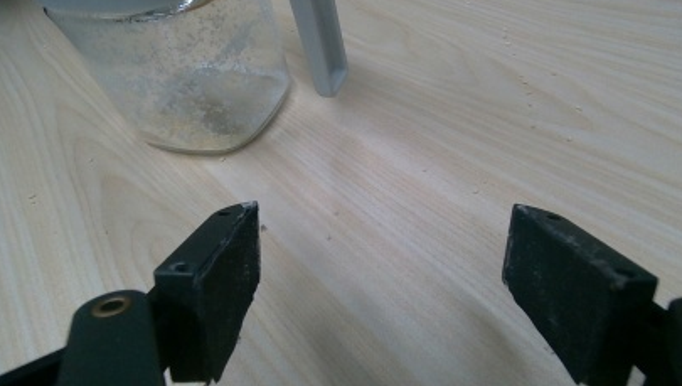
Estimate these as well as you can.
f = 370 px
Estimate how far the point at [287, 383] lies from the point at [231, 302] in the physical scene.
0.044 m

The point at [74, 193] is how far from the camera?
0.168 m

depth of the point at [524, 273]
0.087 m

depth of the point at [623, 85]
0.171 m

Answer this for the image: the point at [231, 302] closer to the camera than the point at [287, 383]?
yep

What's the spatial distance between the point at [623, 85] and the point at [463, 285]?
0.135 m

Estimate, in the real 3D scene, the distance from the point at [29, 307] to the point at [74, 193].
0.055 m

